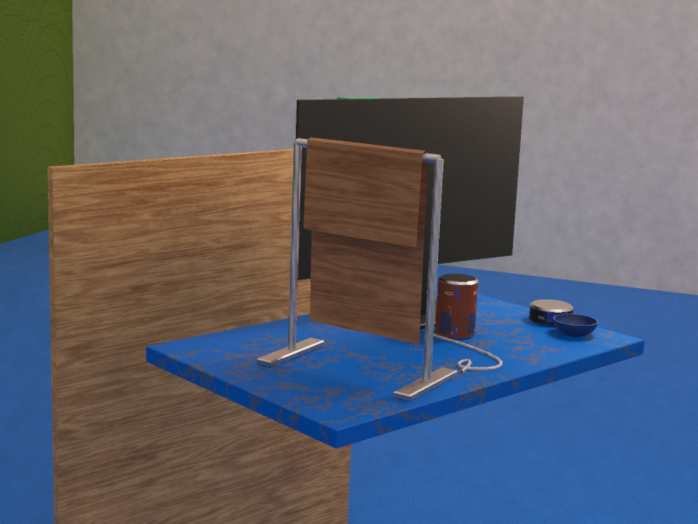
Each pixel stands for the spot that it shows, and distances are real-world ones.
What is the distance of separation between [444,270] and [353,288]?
387.1 centimetres

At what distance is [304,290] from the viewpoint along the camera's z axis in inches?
104.74

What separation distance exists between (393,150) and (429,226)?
16.98 inches

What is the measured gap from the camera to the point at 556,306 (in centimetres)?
226.2

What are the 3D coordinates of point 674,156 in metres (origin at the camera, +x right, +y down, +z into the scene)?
(1.517, -0.491, 5.379)

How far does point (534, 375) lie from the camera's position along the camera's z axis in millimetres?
1963

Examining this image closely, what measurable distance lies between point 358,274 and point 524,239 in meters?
3.889

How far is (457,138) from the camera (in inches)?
88.40

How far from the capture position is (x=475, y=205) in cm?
230.7

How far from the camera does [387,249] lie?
6.134 feet

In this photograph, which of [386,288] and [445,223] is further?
[445,223]

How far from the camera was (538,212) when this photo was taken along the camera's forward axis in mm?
5650

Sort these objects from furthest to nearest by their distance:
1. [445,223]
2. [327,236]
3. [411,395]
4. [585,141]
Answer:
[585,141] > [445,223] > [327,236] > [411,395]

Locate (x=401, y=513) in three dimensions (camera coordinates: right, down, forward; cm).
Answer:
(13.7, 65.3, 300.2)

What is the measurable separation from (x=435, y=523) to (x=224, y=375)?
1.249m

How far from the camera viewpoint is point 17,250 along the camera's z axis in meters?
5.819

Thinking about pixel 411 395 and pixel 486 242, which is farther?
pixel 486 242
